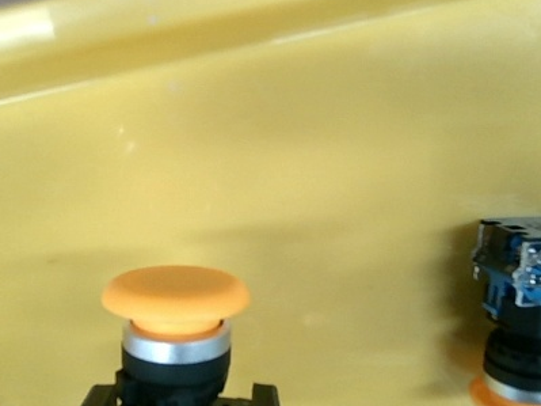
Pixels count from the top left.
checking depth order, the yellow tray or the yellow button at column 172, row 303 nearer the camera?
The yellow button.
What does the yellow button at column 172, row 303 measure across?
About 1.5 inches.
